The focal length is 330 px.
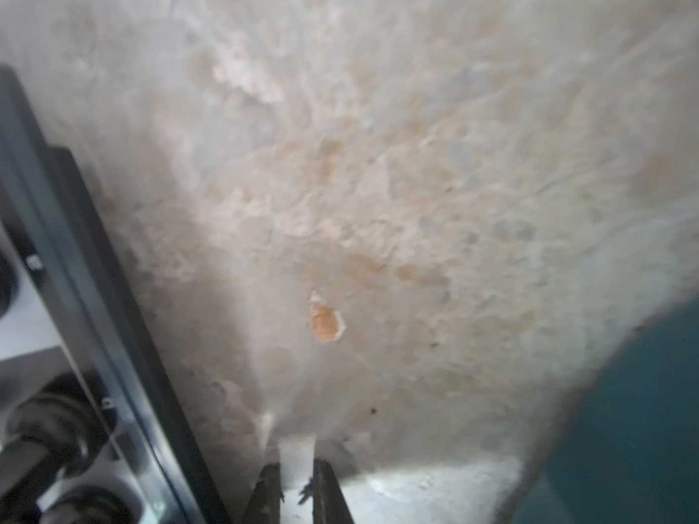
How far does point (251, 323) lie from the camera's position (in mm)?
78

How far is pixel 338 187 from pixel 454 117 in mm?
25

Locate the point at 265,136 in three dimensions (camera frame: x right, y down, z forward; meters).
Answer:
(-0.018, -0.024, 0.068)

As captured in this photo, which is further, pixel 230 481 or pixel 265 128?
pixel 230 481

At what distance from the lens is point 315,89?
6.7 cm

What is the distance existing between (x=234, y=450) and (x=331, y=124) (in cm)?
8.3

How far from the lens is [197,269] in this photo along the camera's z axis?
0.073 metres

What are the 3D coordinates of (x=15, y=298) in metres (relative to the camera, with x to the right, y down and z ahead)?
(-0.060, 0.006, 0.050)

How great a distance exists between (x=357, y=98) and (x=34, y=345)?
2.99 inches

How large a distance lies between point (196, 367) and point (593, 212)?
0.310ft

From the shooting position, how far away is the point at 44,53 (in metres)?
0.060

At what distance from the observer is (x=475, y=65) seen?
0.068 m

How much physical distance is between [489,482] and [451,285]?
0.056 m

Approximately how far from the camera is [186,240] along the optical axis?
0.072 metres

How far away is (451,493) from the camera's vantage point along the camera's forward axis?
9.4cm

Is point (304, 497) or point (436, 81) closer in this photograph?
point (436, 81)

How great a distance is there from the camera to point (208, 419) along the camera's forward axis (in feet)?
0.275

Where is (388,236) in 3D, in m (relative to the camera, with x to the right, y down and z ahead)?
(0.008, -0.005, 0.075)

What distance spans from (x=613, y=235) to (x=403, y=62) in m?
0.054

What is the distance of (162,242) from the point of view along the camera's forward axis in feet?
0.233
